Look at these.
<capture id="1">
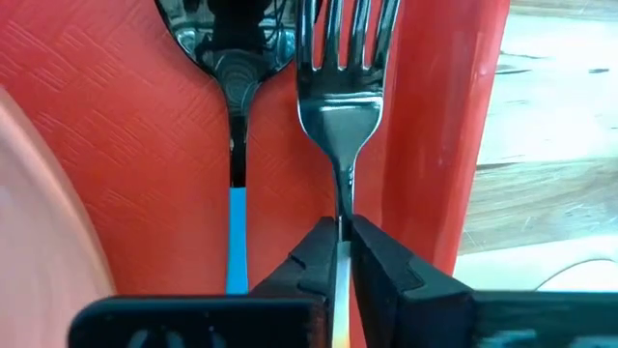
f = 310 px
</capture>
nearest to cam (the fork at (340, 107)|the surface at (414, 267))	the surface at (414, 267)
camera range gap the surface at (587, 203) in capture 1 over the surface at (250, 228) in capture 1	4.8 cm
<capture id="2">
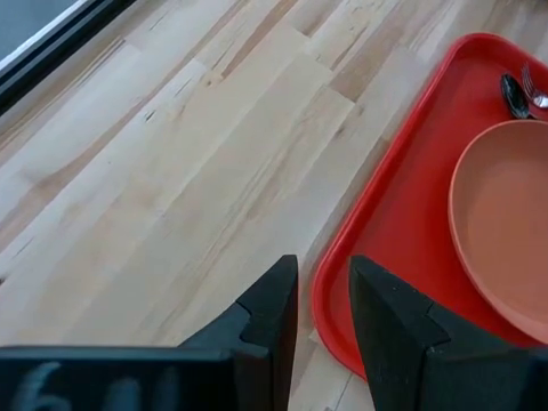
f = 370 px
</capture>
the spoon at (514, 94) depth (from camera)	43.9 cm
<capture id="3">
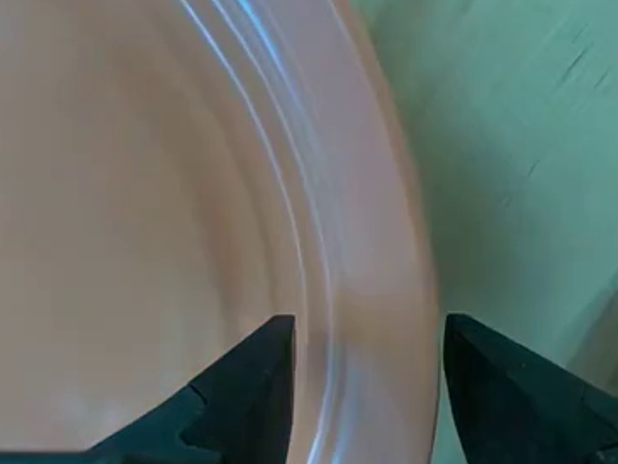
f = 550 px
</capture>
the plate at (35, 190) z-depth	11.9 cm
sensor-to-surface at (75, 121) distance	11.4 cm
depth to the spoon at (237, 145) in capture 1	9.3 cm
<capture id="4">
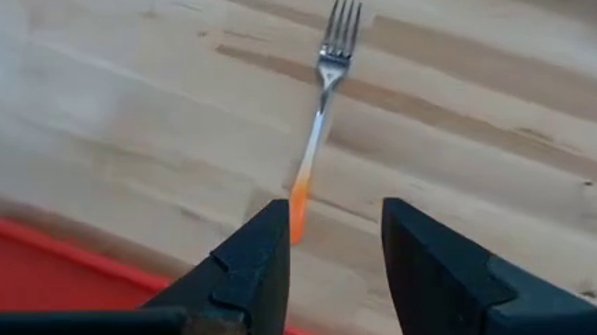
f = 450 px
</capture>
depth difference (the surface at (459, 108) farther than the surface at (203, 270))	29.0 cm
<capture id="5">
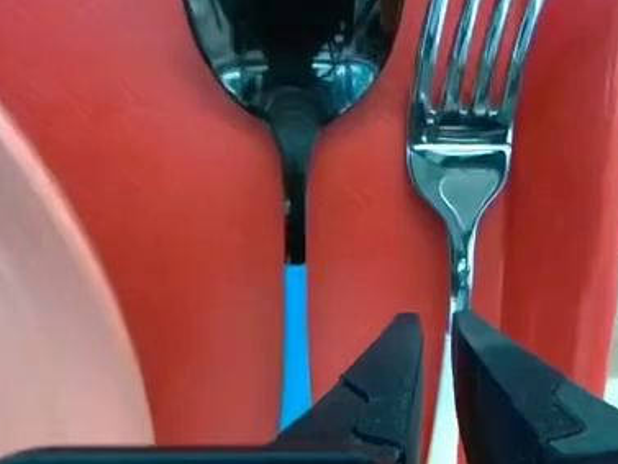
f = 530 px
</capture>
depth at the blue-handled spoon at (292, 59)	10.7 cm
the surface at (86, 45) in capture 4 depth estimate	37.8 cm
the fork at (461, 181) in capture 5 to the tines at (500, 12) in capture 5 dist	3.8 cm
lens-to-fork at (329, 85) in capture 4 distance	36.3 cm
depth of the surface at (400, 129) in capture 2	42.7 cm
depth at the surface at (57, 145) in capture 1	8.5 cm
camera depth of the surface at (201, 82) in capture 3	10.8 cm
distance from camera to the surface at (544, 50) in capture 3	10.4 cm
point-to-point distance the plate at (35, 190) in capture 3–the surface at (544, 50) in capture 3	10.8 cm
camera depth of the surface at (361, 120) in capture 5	12.0 cm
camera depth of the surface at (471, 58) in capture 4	35.5 cm
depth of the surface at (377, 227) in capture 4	37.4 cm
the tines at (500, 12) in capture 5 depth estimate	11.3 cm
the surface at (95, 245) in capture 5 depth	12.5 cm
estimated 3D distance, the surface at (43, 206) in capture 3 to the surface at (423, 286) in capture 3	8.2 cm
